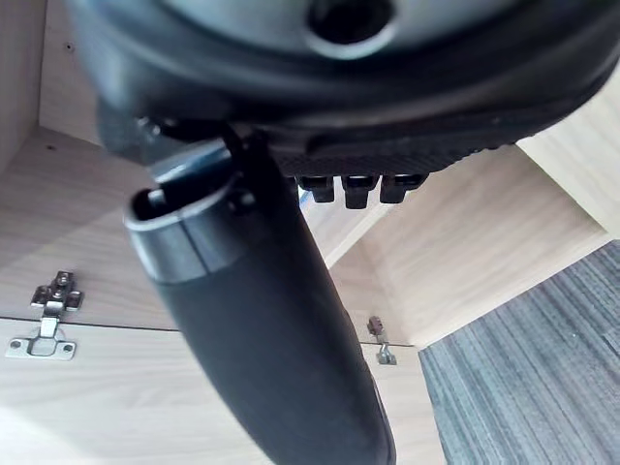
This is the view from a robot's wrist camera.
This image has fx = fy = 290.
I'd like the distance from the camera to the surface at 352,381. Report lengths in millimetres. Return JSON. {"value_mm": 69}
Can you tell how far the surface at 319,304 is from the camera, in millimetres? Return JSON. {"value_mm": 62}
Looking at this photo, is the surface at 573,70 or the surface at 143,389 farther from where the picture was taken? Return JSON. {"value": "surface at 143,389"}
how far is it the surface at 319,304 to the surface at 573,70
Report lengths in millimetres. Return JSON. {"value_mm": 59}
